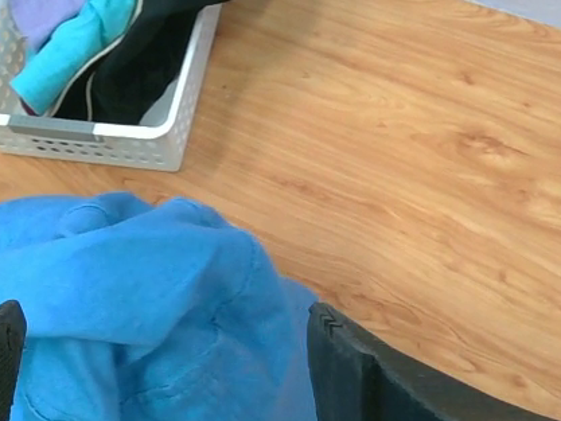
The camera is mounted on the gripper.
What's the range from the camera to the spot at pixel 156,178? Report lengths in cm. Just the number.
53.5
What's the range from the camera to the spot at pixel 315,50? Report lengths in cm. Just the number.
59.7
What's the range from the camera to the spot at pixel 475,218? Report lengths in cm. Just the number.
51.5
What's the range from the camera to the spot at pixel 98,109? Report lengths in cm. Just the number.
49.8
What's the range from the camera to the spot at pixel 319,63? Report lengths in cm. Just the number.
58.9
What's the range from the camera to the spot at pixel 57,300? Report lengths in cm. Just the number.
19.1
